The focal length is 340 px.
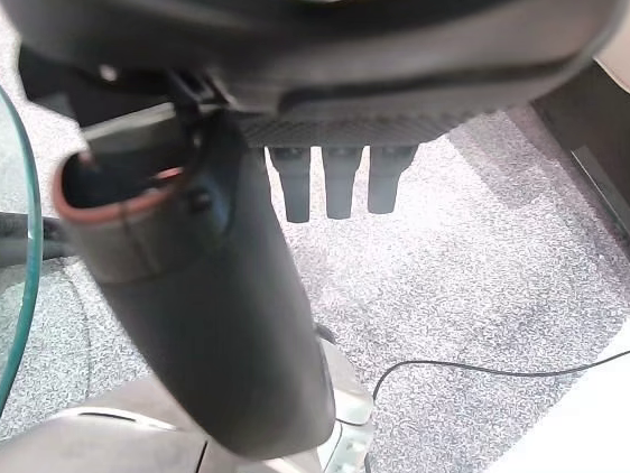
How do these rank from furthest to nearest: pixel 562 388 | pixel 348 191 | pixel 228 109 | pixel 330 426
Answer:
pixel 562 388 → pixel 348 191 → pixel 330 426 → pixel 228 109

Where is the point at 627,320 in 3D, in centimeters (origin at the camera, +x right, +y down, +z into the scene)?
(55.7, 14.9, 60.7)

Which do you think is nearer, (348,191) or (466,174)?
(348,191)

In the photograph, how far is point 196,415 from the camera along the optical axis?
0.081 m

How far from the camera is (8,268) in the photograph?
58.6 centimetres

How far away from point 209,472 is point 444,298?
557 mm

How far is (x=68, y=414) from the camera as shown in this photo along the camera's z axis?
11.9 centimetres

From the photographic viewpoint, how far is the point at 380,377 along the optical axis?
566 mm

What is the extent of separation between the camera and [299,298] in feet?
0.283

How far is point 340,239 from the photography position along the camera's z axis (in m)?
0.610

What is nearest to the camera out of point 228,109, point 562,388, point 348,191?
point 228,109

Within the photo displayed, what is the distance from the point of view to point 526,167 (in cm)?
66.1

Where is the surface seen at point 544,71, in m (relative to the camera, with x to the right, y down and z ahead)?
(0.034, -0.024, 0.051)

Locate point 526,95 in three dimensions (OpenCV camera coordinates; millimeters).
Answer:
(35, -23, 56)

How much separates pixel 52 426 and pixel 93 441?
0.059ft

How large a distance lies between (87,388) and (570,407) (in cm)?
80.6

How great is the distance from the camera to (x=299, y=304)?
8.6 cm

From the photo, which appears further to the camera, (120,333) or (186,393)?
(120,333)

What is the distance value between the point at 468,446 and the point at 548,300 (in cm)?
28.7

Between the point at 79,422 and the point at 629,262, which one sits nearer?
the point at 79,422

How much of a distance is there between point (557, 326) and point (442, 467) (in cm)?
31.2

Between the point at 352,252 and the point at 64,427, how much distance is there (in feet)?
1.706

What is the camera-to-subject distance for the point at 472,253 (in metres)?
0.617
